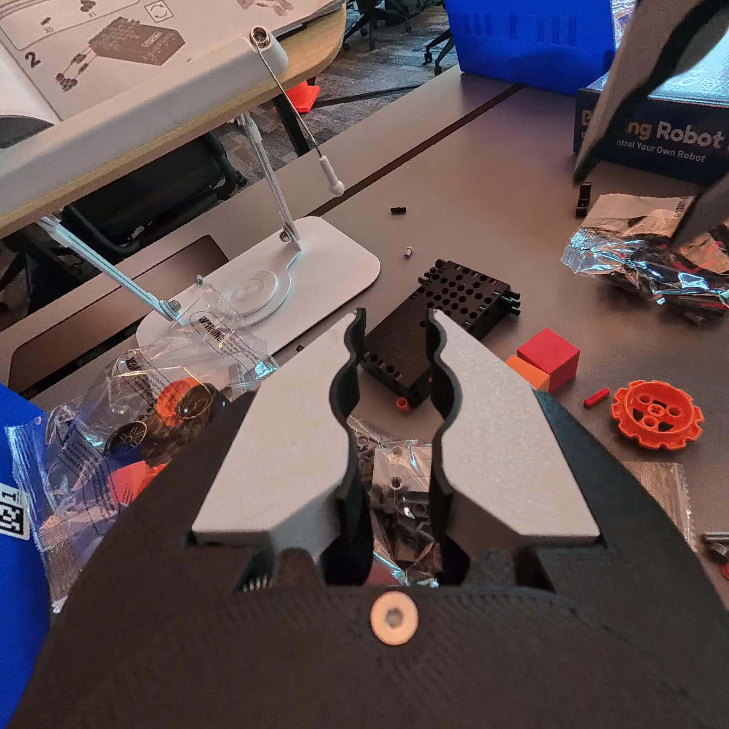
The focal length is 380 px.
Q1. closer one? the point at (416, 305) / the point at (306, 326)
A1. Looks like the point at (416, 305).

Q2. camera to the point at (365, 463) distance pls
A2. About 210 millimetres from the camera.

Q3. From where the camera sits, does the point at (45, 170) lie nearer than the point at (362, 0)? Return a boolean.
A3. true

